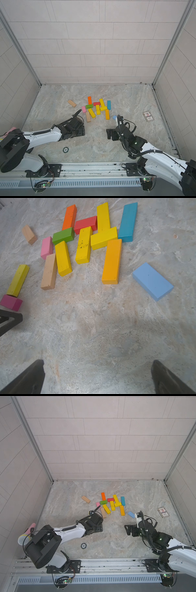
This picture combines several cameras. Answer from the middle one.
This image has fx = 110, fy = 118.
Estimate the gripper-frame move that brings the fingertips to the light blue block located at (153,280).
Right 90 mm, up 36 mm and forward 111 mm
